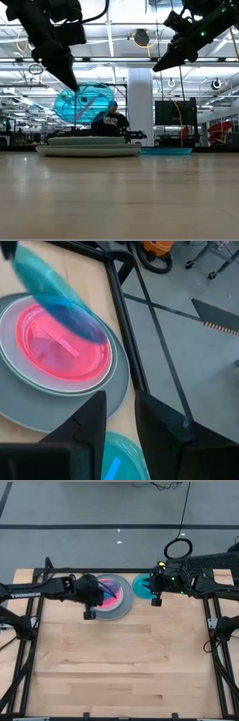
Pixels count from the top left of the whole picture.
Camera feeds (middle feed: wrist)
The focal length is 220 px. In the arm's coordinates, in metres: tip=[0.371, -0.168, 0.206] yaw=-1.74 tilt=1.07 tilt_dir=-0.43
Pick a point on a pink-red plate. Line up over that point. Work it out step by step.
Pink-red plate: at (58, 347)
Going straight down, the gripper lands at: (31, 471)
Offset right in the image ≈ 0.005 m
Offset up in the image ≈ 0.180 m
Image right, in the arm's axes = (cos(yaw), sin(yaw)) = (cos(-1.74), sin(-1.74)) = (-0.168, -0.986)
Image up, in the arm's axes = (-sin(yaw), cos(yaw)) = (0.986, -0.168)
Move = offset right * image right + offset up * image up = 0.005 * (-0.168, -0.986) + 0.180 * (0.986, -0.168) = (0.177, -0.035) m
Goal = tip + move = (0.371, -0.168) + (0.177, -0.035) = (0.548, -0.203) m
Length of the move = sqrt(0.177^2 + (-0.035)^2) = 0.180 m
Lined up before the move (within 0.02 m)? 0.180 >= 0.02, so no
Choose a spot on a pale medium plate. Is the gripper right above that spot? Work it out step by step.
Pale medium plate: at (7, 350)
Going straight down, the gripper lands at: (31, 471)
Offset right in the image ≈ -0.067 m
Offset up in the image ≈ 0.137 m
Image right, in the arm's axes = (cos(yaw), sin(yaw)) = (cos(-1.74), sin(-1.74)) = (-0.168, -0.986)
Image up, in the arm's axes = (-sin(yaw), cos(yaw)) = (0.986, -0.168)
Move = offset right * image right + offset up * image up = -0.067 * (-0.168, -0.986) + 0.137 * (0.986, -0.168) = (0.146, 0.043) m
Goal = tip + move = (0.371, -0.168) + (0.146, 0.043) = (0.517, -0.125) m
Length of the move = sqrt(0.146^2 + 0.043^2) = 0.152 m
Lined up (within 0.02 m)? 0.152 >= 0.02, so no
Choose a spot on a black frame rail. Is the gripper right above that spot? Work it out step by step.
Black frame rail: at (128, 335)
Going straight down, the gripper lands at: (31, 471)
Offset right in the image ≈ 0.148 m
Offset up in the image ≈ 0.270 m
Image right, in the arm's axes = (cos(yaw), sin(yaw)) = (cos(-1.74), sin(-1.74)) = (-0.168, -0.986)
Image up, in the arm's axes = (-sin(yaw), cos(yaw)) = (0.986, -0.168)
Move = offset right * image right + offset up * image up = 0.148 * (-0.168, -0.986) + 0.270 * (0.986, -0.168) = (0.241, -0.191) m
Goal = tip + move = (0.371, -0.168) + (0.241, -0.191) = (0.612, -0.359) m
Length of the move = sqrt(0.241^2 + (-0.191)^2) = 0.308 m
Lined up (within 0.02 m)? 0.308 >= 0.02, so no
